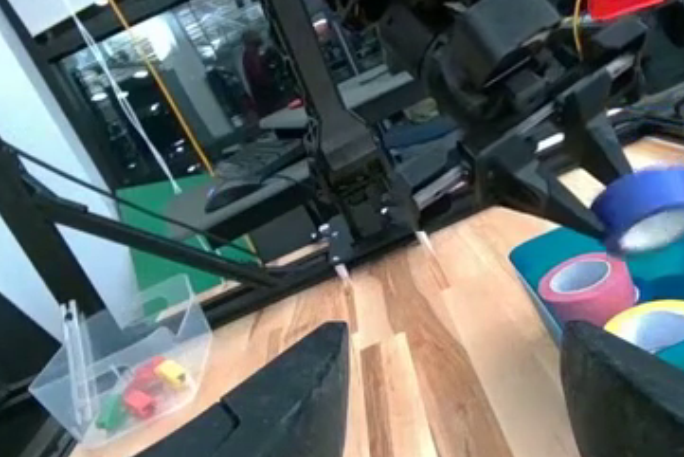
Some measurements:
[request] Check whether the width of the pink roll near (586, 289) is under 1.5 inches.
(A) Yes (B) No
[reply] B
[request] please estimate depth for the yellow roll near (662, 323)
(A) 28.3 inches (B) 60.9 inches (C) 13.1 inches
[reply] C
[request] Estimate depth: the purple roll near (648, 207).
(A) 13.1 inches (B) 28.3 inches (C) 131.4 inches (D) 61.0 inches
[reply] A
